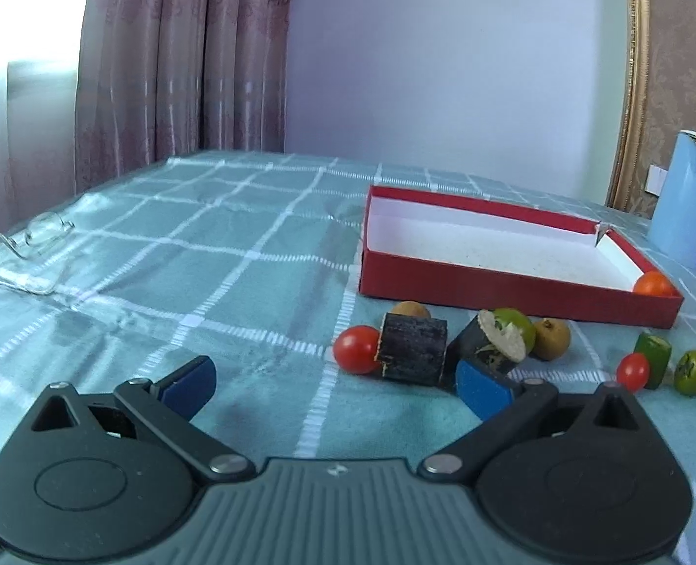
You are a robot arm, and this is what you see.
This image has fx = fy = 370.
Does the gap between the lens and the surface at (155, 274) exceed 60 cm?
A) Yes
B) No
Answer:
B) No
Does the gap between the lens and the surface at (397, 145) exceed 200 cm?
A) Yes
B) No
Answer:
B) No
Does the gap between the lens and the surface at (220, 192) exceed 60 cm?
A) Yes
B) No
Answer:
B) No
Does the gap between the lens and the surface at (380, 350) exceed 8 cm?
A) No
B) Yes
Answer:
B) Yes
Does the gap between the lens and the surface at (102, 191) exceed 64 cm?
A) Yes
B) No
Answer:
B) No
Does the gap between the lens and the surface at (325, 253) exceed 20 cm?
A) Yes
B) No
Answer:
A) Yes
